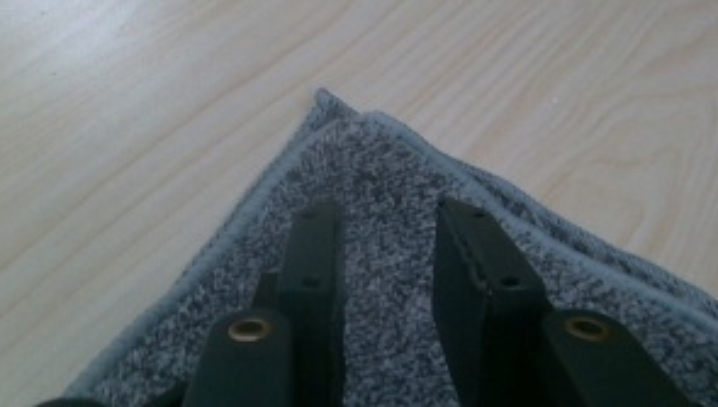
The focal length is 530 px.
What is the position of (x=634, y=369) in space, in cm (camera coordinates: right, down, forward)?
(3.3, 2.0, 6.3)

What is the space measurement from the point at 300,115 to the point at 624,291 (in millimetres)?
121

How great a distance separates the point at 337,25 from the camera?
213 millimetres

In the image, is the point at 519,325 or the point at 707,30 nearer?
the point at 519,325

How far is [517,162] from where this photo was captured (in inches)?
7.47

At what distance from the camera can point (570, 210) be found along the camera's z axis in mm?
182

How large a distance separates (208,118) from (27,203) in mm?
64

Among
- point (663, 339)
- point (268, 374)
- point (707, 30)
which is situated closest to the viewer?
point (268, 374)

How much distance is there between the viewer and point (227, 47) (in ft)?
0.662

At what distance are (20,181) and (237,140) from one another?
0.231 ft

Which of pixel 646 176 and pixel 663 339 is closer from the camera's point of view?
pixel 663 339

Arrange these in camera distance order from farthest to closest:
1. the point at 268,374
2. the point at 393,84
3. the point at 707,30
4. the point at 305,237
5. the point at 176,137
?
the point at 707,30 → the point at 393,84 → the point at 176,137 → the point at 305,237 → the point at 268,374

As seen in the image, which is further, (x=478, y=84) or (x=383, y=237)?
(x=478, y=84)

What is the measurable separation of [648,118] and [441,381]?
139 millimetres

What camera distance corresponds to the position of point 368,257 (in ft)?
0.530

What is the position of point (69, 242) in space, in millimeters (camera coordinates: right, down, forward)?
(-89, 12, 158)

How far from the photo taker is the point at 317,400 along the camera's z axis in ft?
0.248

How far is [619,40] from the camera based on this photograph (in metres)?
0.226

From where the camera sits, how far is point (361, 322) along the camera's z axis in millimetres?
145

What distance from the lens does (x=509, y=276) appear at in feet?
0.260

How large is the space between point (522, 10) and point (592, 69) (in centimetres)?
3.9

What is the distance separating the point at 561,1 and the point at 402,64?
0.083 m

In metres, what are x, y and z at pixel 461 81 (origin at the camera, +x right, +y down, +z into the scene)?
(0.039, -0.047, 0.205)
